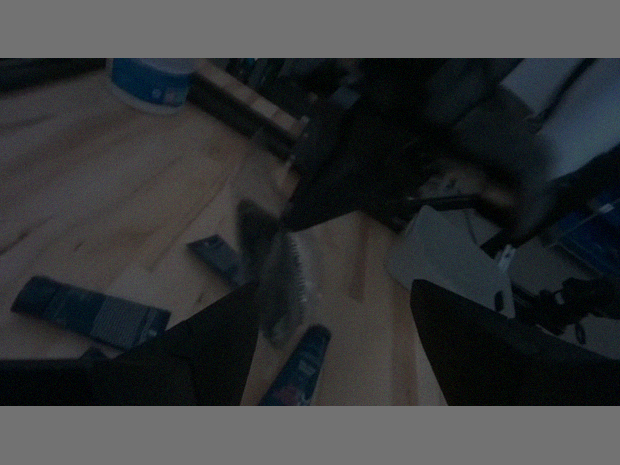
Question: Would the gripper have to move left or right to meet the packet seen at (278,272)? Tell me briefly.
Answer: The answer is left.

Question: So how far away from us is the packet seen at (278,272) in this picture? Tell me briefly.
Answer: Close to 17.8cm.

